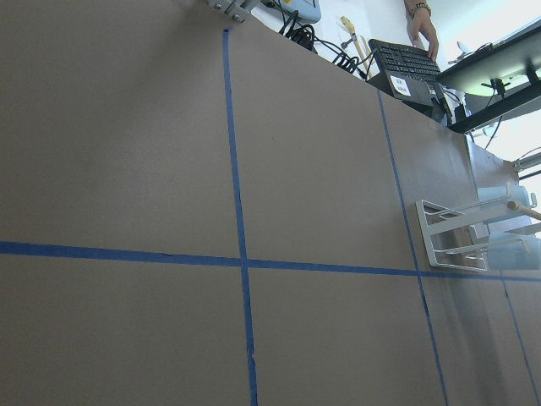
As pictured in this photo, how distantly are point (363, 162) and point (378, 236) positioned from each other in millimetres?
137

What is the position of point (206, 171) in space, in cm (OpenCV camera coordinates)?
(-7.6, -4.0, 46.7)

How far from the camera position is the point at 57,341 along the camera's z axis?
12.33 inches

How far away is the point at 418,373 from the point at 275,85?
1.643 ft

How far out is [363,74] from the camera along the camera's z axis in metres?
1.042

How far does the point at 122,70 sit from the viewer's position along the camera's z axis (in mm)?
436

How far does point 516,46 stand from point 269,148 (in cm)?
74.5

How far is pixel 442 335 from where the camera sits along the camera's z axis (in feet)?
2.284

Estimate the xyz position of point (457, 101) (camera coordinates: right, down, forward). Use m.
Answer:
(0.700, -0.391, 1.473)

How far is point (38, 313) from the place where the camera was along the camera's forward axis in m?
0.311

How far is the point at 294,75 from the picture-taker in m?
0.653

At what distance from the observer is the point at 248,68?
581 mm

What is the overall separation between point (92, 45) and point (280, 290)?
34.8 cm

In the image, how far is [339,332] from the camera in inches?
20.72

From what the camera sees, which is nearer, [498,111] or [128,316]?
[128,316]

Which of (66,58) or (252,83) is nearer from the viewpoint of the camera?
(66,58)

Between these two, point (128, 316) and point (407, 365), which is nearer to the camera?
point (128, 316)
